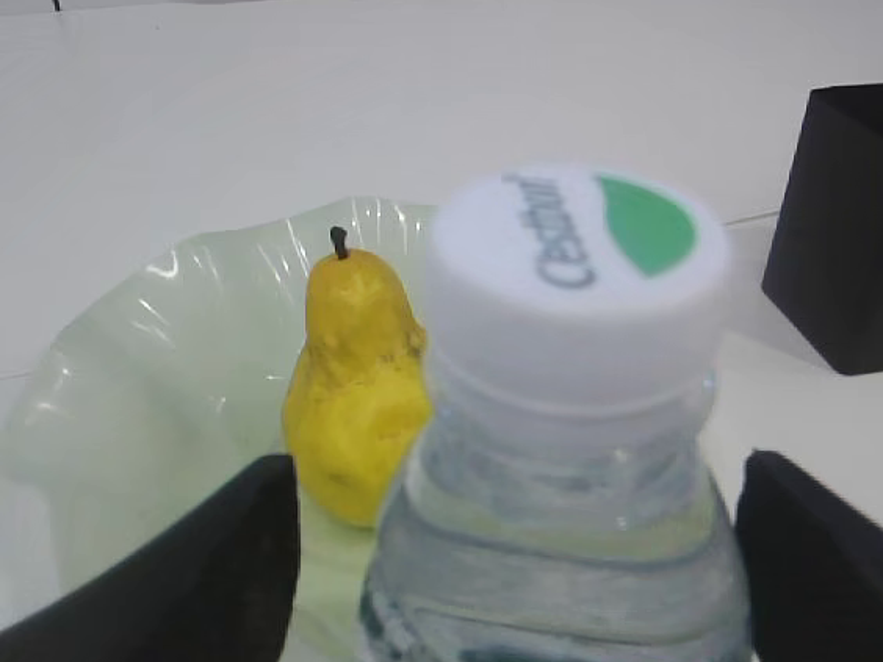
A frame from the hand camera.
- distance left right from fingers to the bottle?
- Right: 0.3 cm
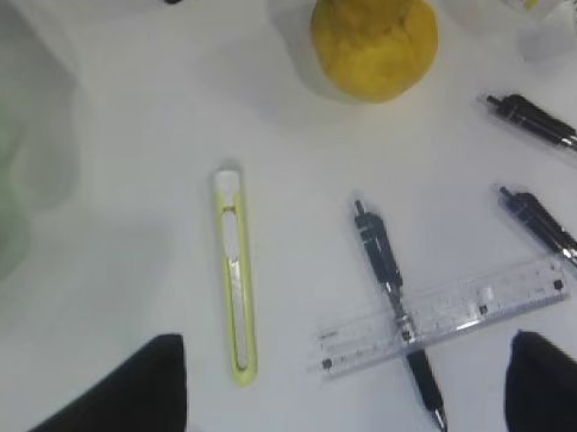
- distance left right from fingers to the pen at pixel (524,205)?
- Right: 11.0 cm
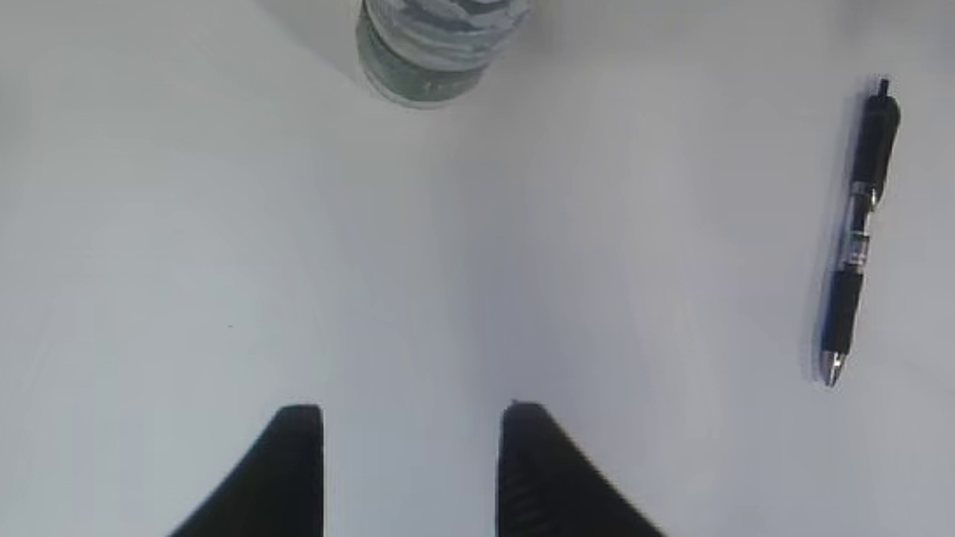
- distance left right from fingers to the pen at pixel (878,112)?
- Right: 22.4 cm
